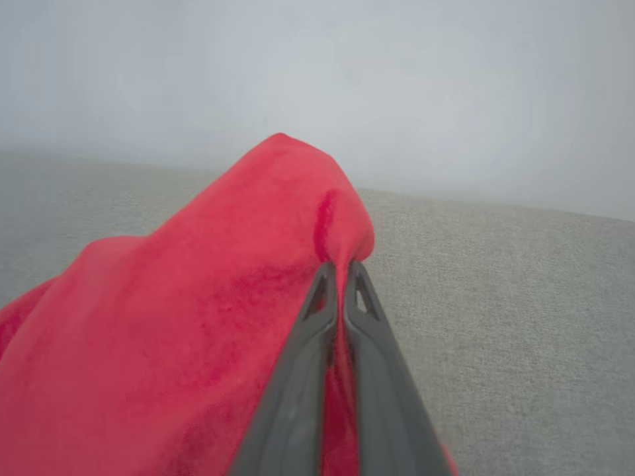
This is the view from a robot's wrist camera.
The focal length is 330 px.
closer to viewer the spot at (x=146, y=83) vs the spot at (x=607, y=459): The spot at (x=607, y=459)
additional distance the spot at (x=34, y=104) beyond the spot at (x=379, y=138): 82 millimeters
shallower of the spot at (x=434, y=337) and the spot at (x=242, y=100): The spot at (x=434, y=337)
camera range to the spot at (x=92, y=37): 424 millimeters
